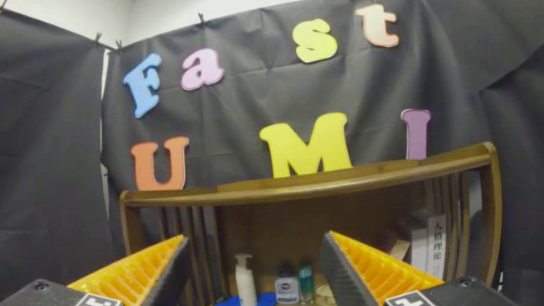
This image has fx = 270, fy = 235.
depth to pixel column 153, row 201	40.8 cm.
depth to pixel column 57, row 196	87.5 cm.
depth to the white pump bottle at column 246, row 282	60.1 cm.
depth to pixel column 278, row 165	105.4 cm.
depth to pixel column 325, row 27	106.7 cm.
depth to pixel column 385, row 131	96.6 cm.
